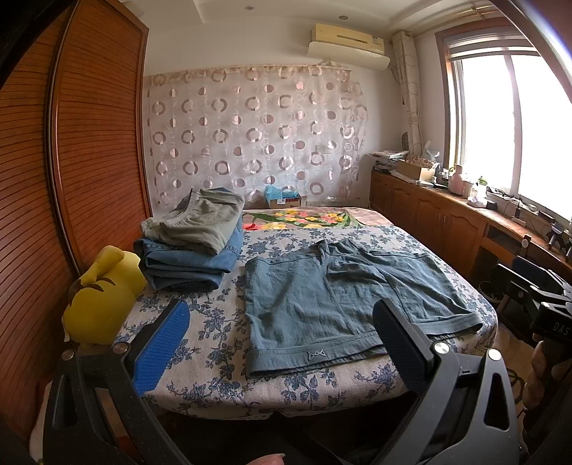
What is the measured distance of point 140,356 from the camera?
6.3 cm

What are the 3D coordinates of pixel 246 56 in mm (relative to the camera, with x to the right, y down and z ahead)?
(-335, -1802, 1586)

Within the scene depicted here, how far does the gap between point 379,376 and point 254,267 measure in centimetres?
29.1

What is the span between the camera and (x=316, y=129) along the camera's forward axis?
1.979 meters

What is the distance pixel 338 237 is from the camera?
0.580 meters

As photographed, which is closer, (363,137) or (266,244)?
(266,244)

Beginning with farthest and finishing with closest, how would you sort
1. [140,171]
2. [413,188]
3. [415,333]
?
[413,188]
[140,171]
[415,333]

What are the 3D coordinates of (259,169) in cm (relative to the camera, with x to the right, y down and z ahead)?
(-21.8, -70.8, 210.3)

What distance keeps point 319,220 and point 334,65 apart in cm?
171.1

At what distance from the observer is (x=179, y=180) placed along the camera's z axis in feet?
6.615

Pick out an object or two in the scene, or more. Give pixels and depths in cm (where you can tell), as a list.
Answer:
- yellow plush toy (100, 297): 41.0 cm
- slatted brown wooden wardrobe (72, 179)

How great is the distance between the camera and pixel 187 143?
6.150 feet

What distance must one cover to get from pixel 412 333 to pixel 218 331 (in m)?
0.279

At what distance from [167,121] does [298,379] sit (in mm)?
2324

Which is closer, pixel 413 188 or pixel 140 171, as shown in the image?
pixel 140 171

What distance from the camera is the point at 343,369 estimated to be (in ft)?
0.767

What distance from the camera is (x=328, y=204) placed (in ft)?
7.468

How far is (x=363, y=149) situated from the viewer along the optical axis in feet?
6.879
